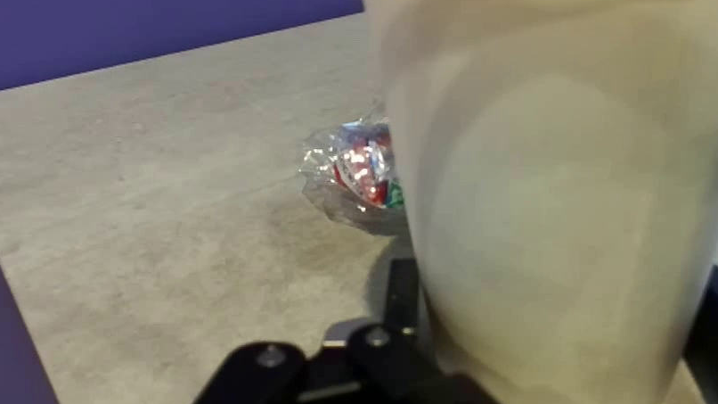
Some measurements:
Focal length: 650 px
From where the picture was taken, the cup at pixel <567, 160> is about 94 mm away.
Comparing the spot at pixel <664, 169> and the spot at pixel <283, 316>, the more distant object is the spot at pixel <283, 316>.
Straight-line distance, the cup at pixel <567, 160> to the spot at pixel <263, 38>: 394 mm.
Given the spot at pixel <52, 132> and the spot at pixel <188, 280>, the farther one from the lens is the spot at pixel <52, 132>.
From the spot at pixel <364, 126> to the spot at pixel <664, 169> it is 148 mm.
The distance from the camera to the spot at pixel <395, 185> is 210 mm.
The distance from the camera to the spot at pixel <364, 126> comes out to 234 mm.
